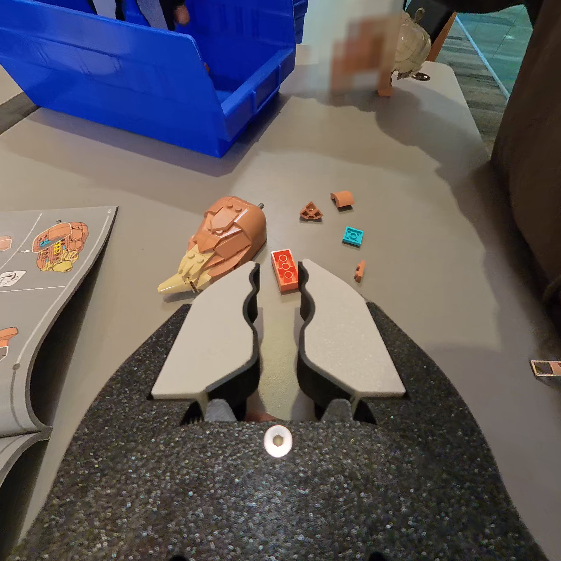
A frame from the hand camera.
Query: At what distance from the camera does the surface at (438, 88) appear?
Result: I'd estimate 0.386 m.
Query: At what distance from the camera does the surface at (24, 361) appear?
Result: I'd estimate 0.124 m.
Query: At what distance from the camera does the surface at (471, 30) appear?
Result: I'd estimate 3.142 m.
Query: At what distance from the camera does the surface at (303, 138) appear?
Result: I'd estimate 0.295 m.
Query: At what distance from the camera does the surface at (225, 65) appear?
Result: I'd estimate 0.354 m.
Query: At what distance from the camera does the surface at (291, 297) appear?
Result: I'd estimate 0.184 m.
